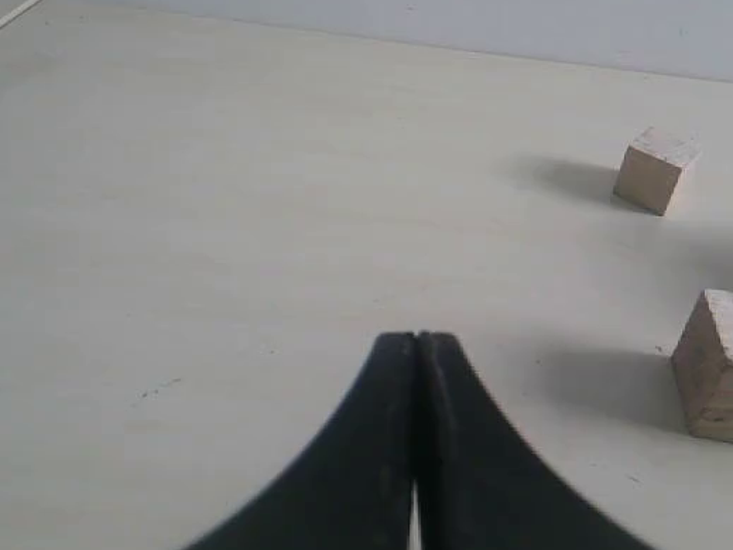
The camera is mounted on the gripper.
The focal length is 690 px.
Question: Give me the width of the small pale wooden cube at <658, 160>, please.
Answer: 3.8 cm

Question: Looking at this photo, what's the depth of the small pale wooden cube at <658, 160>?
Answer: 46.0 cm

